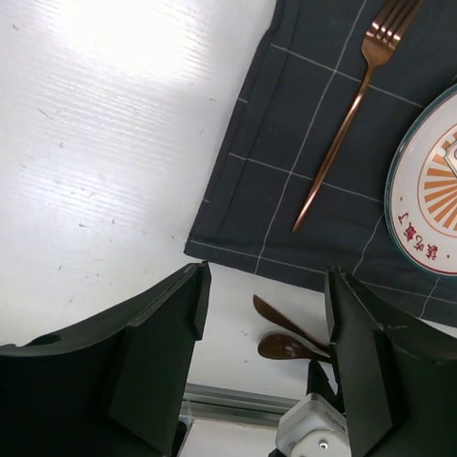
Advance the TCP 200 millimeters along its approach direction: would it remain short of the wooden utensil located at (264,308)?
No.
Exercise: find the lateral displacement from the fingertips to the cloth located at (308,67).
Right: 26 millimeters.
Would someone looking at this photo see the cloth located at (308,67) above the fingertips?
Yes.
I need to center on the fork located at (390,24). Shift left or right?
Right.
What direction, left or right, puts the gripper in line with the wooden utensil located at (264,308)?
Left.
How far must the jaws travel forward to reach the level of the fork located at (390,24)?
Roughly 217 millimeters.
